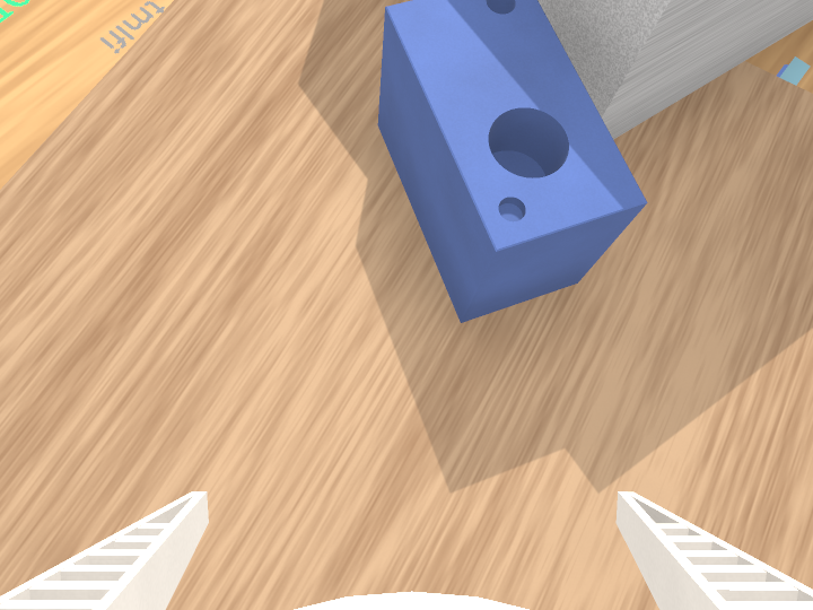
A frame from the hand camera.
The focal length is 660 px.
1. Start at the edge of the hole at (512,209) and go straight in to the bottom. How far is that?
0.004 m
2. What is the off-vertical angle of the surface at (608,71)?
0°
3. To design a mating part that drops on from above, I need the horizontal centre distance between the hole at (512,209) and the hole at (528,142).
0.028 m
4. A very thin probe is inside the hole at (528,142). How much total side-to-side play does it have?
0.029 m
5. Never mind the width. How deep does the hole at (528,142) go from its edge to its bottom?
0.028 m
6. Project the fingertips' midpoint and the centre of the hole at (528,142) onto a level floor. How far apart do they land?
0.132 m
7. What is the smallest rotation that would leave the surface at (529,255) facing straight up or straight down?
90°
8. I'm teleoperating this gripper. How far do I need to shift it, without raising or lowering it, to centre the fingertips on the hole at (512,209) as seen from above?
0.105 m
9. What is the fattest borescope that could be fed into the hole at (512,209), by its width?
0.009 m
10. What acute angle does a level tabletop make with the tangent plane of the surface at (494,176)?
0°
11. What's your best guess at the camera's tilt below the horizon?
70°
